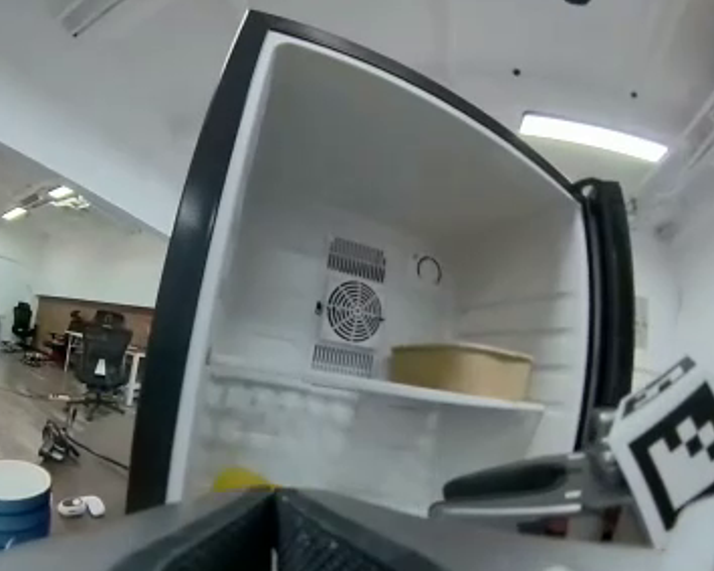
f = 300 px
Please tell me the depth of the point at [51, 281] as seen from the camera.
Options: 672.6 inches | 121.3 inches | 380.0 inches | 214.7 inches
121.3 inches
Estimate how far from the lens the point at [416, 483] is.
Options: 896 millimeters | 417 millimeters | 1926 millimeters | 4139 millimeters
417 millimeters
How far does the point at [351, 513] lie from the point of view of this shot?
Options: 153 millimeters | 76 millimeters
76 millimeters
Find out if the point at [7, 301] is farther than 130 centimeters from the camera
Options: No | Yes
Yes
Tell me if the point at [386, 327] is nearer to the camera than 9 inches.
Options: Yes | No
No
